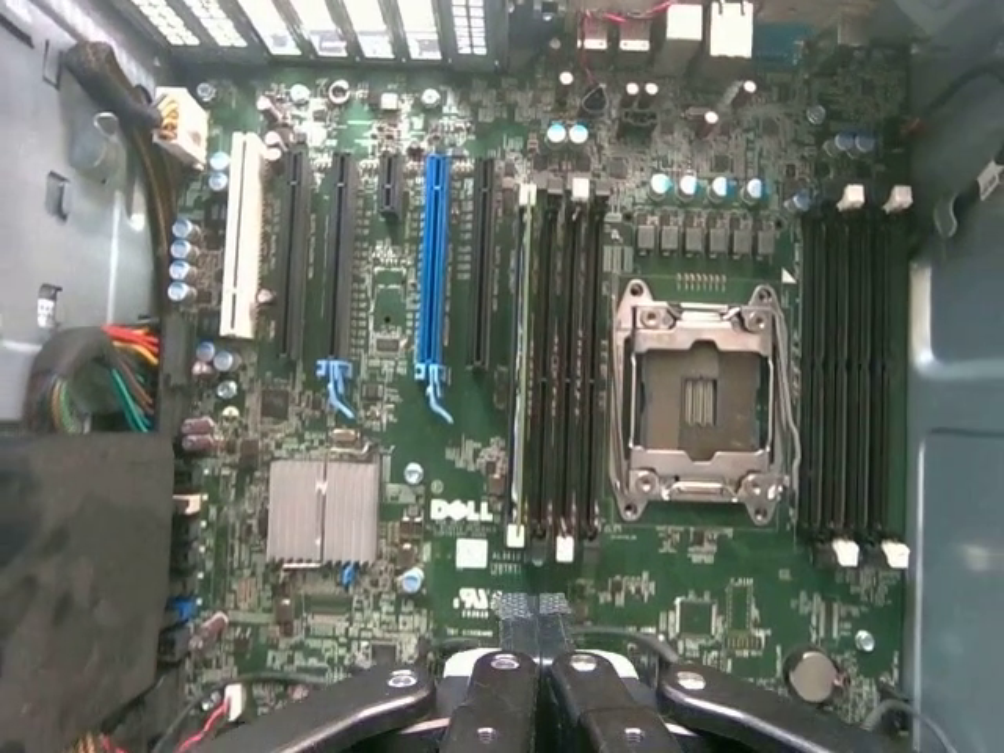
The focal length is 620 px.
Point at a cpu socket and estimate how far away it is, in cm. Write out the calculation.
Position in the image: (695, 396)
Edge pixels: (697, 503), (701, 305)
Span in the image = √((701 − 697)² + (503 − 305)²) = 198 px
Real span ≈ 8.4 cm
Distance from the camera = focal length × real span / span in the image = 620 × 8.4 / 198 = 26.3 cm
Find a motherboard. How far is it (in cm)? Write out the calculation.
Position in the image: (531, 344)
Edge pixels: (194, 374), (895, 384)
Span in the image = √((895 − 194)² + (384 − 374)²) = 701 px
Real span ≈ 29.8 cm
Distance from the camera = focal length × real span / span in the image = 620 × 29.8 / 701 = 26.4 cm
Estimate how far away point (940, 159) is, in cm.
25.3
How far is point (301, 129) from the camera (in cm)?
27.3
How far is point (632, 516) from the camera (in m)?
0.26
